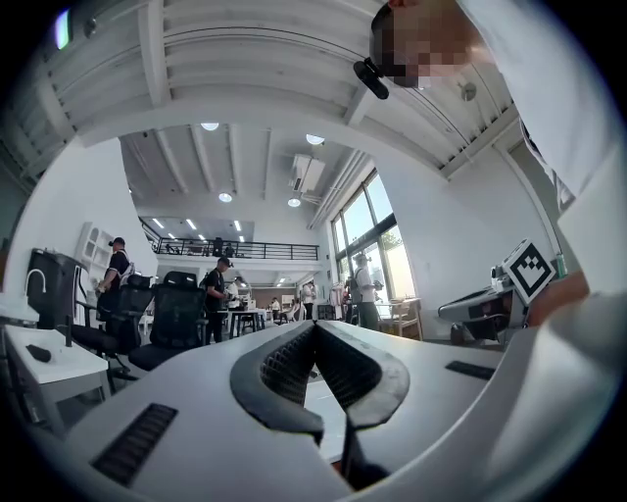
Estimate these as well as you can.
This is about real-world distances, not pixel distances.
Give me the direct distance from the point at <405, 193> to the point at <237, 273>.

Approximately 7578 millimetres.

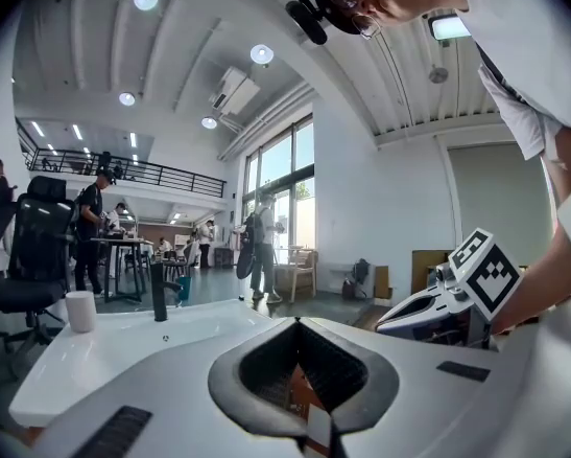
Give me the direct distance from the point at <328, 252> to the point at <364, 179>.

Approximately 1672 millimetres.

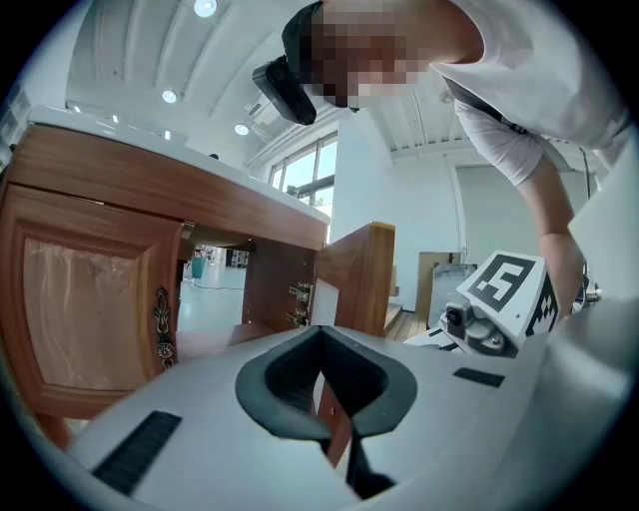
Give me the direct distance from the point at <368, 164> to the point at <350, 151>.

Approximately 794 millimetres.

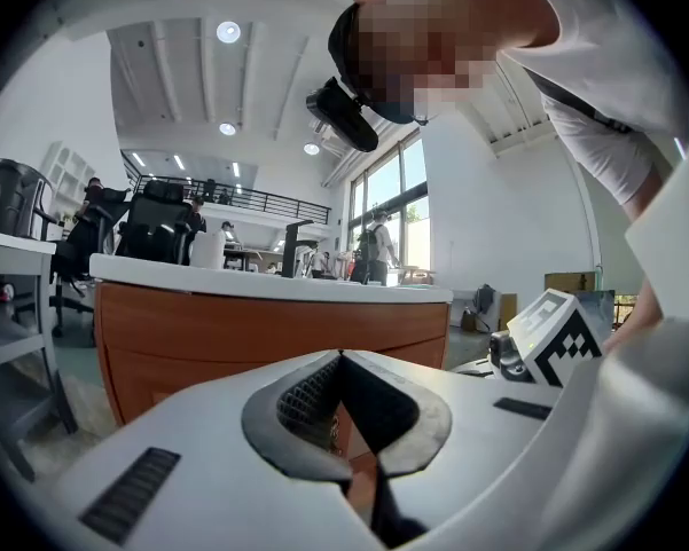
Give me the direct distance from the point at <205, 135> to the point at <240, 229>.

Approximately 4418 millimetres.

